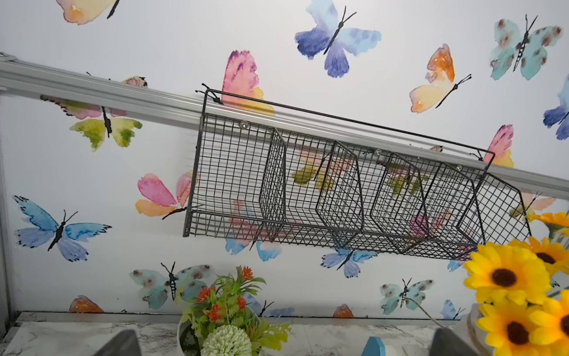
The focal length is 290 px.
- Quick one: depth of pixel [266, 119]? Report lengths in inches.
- 18.1 inches
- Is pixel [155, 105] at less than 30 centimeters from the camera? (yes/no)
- No
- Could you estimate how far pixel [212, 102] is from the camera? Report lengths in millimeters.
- 455 millimeters
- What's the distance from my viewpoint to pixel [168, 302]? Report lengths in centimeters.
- 59.4 centimeters
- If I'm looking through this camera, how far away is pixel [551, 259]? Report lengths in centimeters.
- 22.6 centimeters
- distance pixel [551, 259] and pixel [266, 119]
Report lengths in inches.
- 14.0 inches
